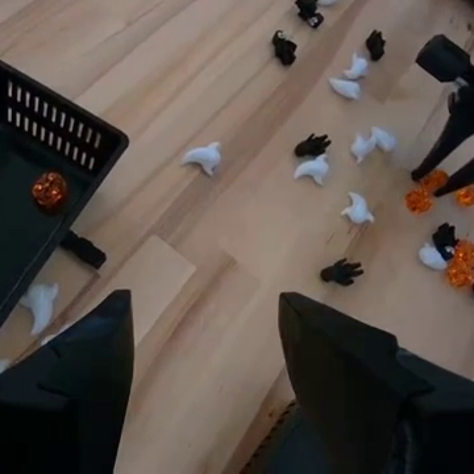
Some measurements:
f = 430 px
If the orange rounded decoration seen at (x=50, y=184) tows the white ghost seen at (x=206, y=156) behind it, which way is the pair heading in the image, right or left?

Left

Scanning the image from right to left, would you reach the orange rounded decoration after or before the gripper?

After

